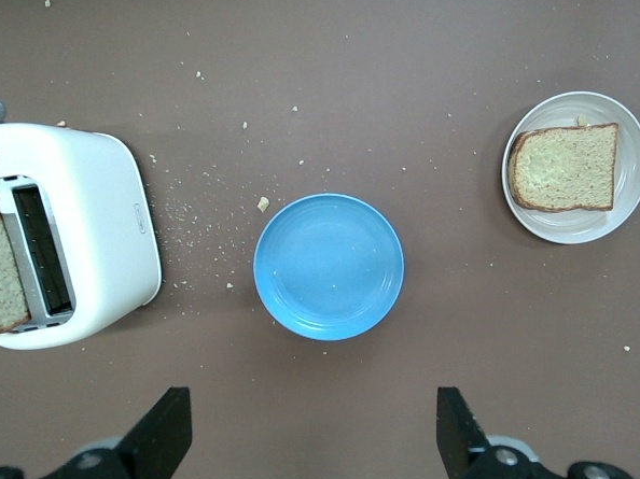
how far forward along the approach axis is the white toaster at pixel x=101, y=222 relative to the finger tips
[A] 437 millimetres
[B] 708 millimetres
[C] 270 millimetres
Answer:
C
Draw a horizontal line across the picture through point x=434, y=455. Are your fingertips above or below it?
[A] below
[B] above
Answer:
B
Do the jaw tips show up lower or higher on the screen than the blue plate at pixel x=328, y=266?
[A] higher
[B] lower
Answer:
B
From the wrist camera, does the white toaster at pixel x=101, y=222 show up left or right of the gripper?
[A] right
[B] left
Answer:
B
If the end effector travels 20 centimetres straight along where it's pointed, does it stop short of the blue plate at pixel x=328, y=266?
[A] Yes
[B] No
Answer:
A
